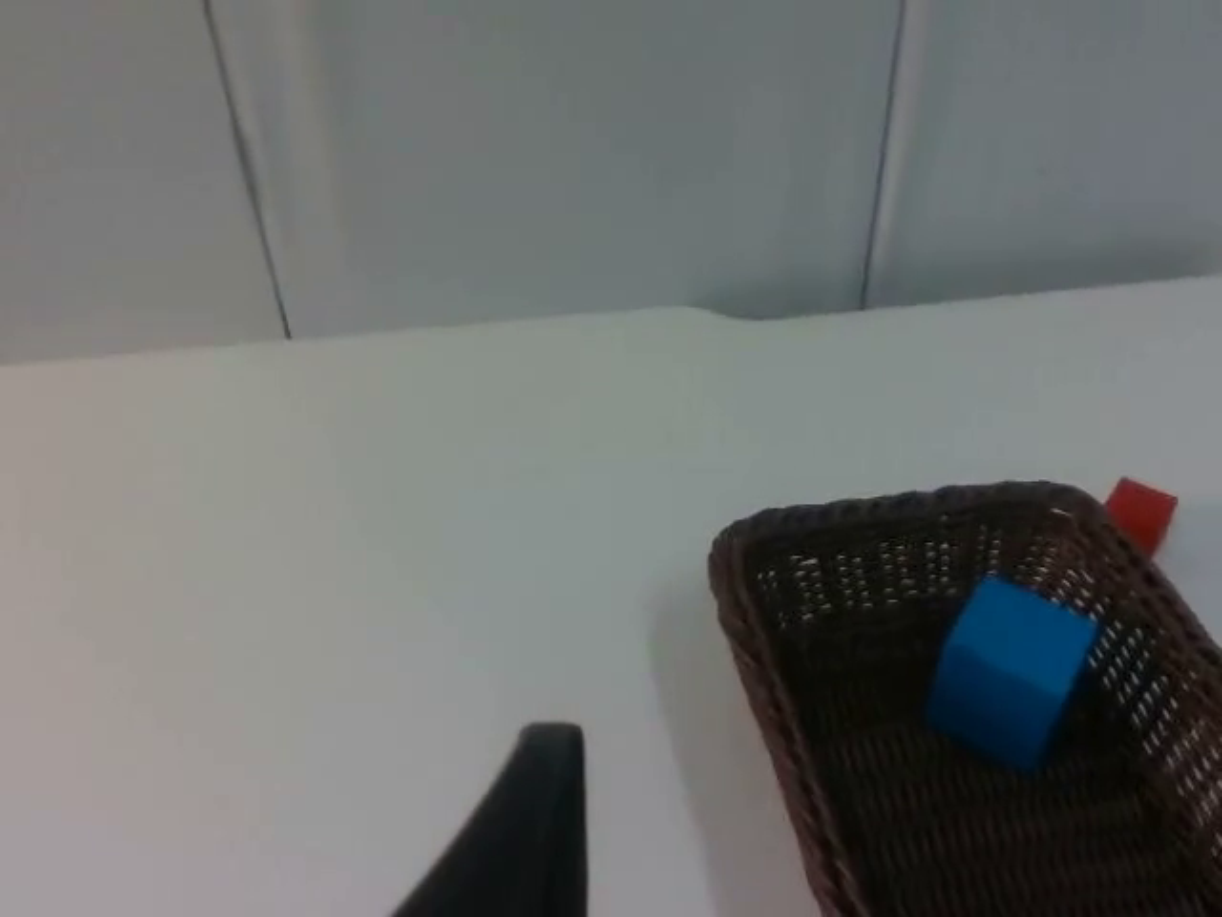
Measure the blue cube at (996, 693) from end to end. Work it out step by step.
Real size ≈ 7.1 cm
Edges: (972, 747), (1041, 596)
Size in pixels = sqrt((1041 - 972)^2 + (747 - 596)^2) = 166 px
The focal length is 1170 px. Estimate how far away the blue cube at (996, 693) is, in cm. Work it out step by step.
Depth = focal length * real size / size in pixels = 1170 * 7.1 / 166 = 50.0 cm
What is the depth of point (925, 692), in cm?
53.2
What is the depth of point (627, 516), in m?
0.638
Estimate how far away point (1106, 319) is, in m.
0.798
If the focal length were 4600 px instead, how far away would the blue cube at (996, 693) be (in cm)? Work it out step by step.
Depth = focal length * real size / size in pixels = 4600 * 7.1 / 166 = 196.7 cm
